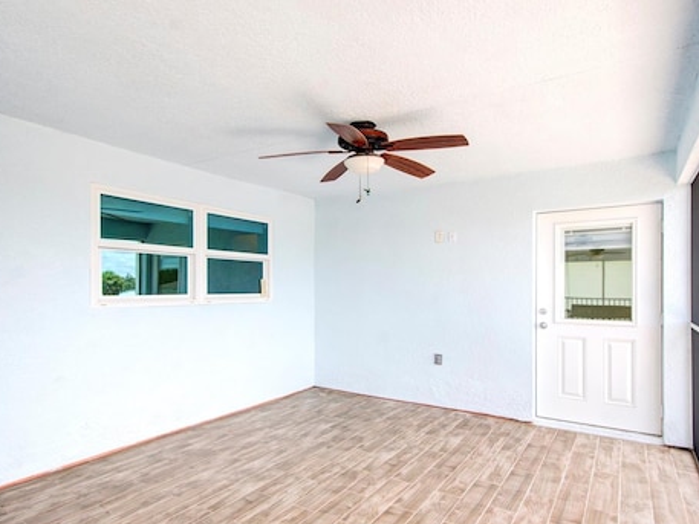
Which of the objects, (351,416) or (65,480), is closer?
(65,480)

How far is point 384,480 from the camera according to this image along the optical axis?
303cm

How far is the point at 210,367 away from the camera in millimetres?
4304

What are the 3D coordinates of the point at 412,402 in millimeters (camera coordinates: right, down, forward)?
(695, 1589, 4977)

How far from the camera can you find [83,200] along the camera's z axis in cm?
331

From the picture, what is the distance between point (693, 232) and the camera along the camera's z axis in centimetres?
352

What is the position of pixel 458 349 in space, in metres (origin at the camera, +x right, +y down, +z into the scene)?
(1.14, 0.93, 4.73)

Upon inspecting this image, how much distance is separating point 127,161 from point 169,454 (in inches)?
95.0

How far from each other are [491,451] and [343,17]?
3290mm

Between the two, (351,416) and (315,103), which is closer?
(315,103)

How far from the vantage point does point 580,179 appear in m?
4.15

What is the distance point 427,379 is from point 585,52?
3588 mm

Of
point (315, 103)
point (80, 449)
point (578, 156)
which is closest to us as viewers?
point (315, 103)

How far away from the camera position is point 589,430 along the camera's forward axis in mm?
4091

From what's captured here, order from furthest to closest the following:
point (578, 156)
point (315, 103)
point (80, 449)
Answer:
1. point (578, 156)
2. point (80, 449)
3. point (315, 103)

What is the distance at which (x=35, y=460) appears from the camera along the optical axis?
297cm

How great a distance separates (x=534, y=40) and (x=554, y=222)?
265cm

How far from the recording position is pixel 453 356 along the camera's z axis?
475 centimetres

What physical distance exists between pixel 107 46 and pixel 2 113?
137 centimetres

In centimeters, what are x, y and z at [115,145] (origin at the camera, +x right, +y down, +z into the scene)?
(-189, -93, 349)

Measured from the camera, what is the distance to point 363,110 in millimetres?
2781

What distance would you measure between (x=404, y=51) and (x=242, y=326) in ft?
11.1
